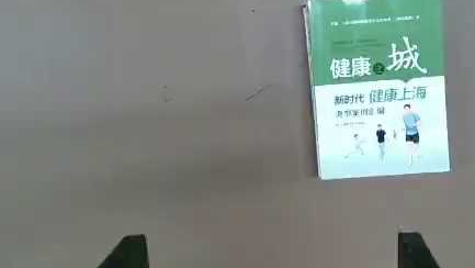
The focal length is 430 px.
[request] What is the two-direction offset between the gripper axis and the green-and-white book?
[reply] 11.2 cm to the right; 0.9 cm up.
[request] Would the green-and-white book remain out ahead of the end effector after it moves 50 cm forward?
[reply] No.
